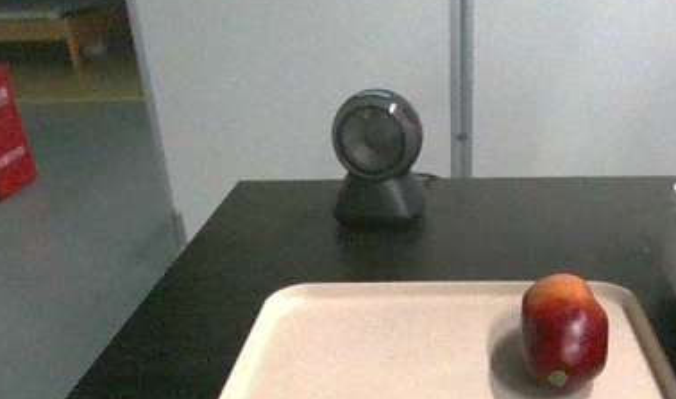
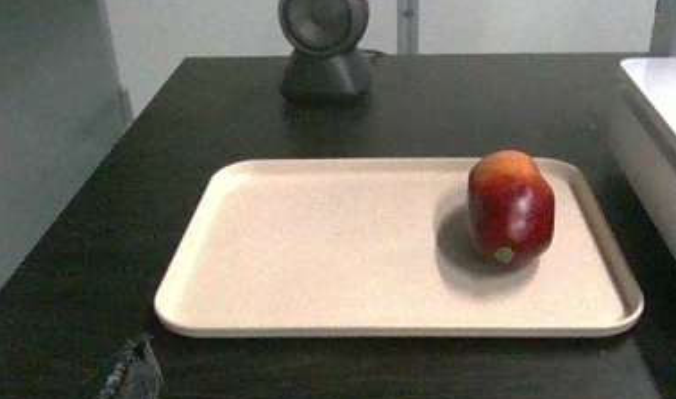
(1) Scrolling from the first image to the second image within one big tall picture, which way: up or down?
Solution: down
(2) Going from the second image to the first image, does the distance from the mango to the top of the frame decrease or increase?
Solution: increase
